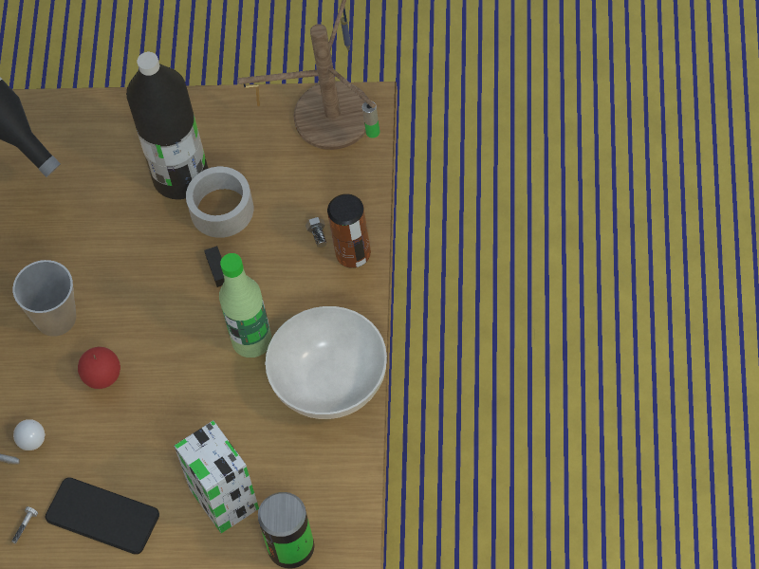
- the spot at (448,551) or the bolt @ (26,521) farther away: the spot at (448,551)
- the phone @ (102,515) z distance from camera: 3.43 m
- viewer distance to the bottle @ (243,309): 3.42 m
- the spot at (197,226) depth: 3.64 m
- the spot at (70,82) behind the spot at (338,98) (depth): 0.86 m
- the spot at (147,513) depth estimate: 3.42 m
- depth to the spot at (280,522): 3.28 m
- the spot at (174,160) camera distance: 3.59 m
